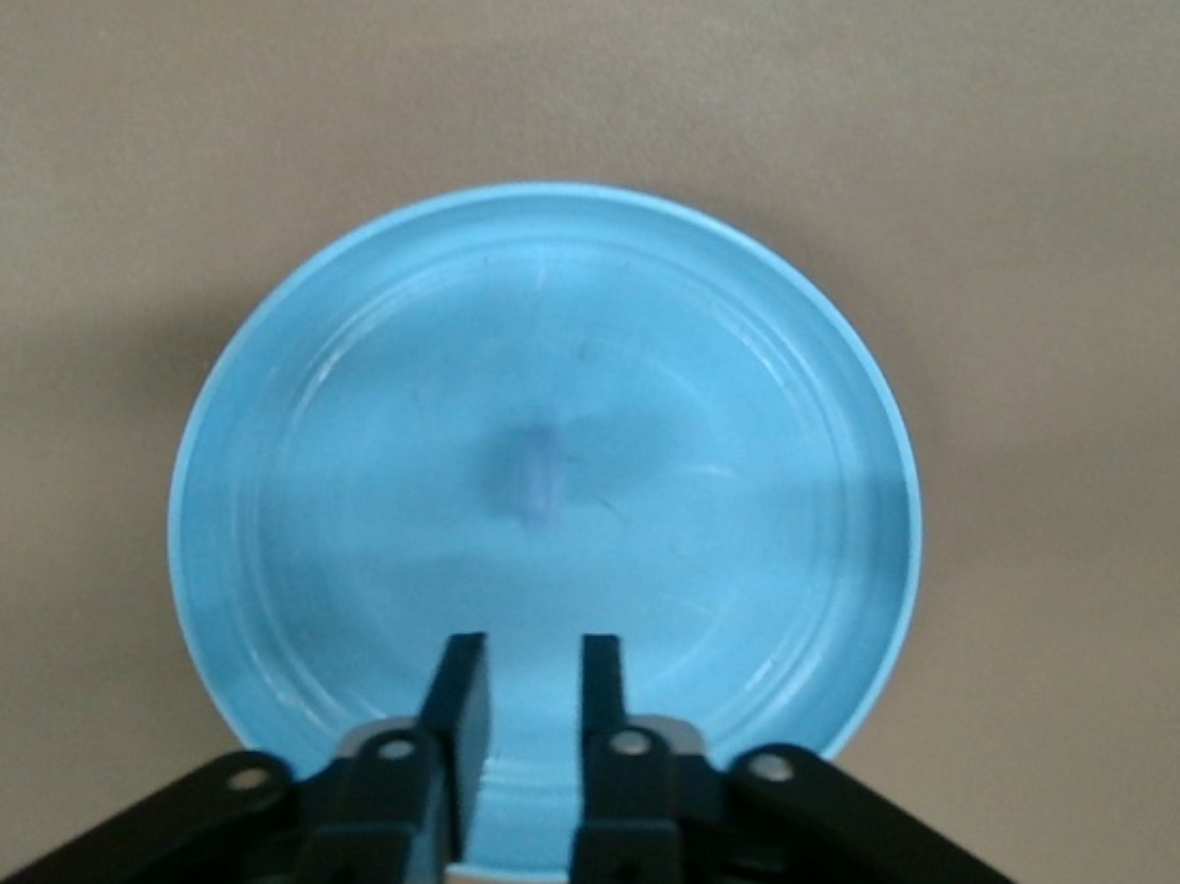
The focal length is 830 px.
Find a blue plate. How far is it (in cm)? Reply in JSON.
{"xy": [532, 416], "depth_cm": 22.7}
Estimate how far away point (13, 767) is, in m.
0.249
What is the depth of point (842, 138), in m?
0.217
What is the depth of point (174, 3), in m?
0.204
